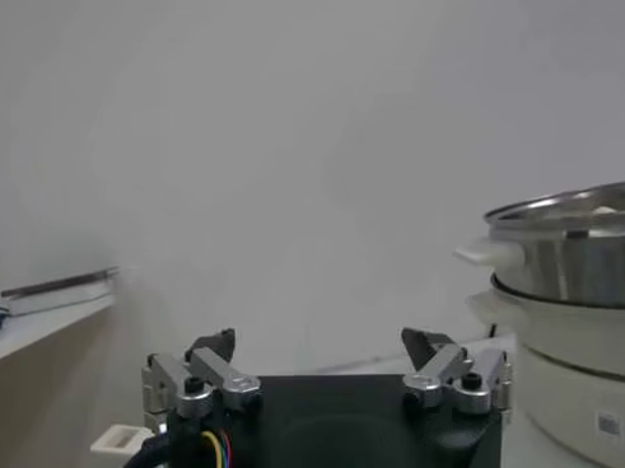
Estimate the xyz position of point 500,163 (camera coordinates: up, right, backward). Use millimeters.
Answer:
(113, 302, -688)

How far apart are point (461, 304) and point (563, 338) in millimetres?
341

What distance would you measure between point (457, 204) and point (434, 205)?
0.037m

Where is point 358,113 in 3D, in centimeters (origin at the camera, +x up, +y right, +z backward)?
(19.0, 7.2, -67.3)

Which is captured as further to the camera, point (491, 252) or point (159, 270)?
point (159, 270)

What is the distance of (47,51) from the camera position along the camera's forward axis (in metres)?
0.646

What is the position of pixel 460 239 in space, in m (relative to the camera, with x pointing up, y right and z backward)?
(-0.009, 0.240, -0.694)

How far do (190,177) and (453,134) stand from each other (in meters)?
0.427

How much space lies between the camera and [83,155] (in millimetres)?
658

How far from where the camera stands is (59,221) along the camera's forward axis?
66.2 cm

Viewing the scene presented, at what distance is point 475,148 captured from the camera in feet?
2.246

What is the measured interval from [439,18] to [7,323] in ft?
2.541

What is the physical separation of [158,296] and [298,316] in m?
0.233

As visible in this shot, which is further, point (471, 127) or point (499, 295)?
point (471, 127)

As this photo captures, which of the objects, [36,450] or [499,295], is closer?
[499,295]

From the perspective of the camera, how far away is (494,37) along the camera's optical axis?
67.4 cm

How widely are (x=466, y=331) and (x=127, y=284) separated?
566mm

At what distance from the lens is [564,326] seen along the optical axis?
1.174 feet

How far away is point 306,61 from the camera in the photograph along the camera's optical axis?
2.178 ft

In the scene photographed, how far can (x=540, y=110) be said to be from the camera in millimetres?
685

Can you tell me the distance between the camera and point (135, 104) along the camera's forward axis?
25.85 inches
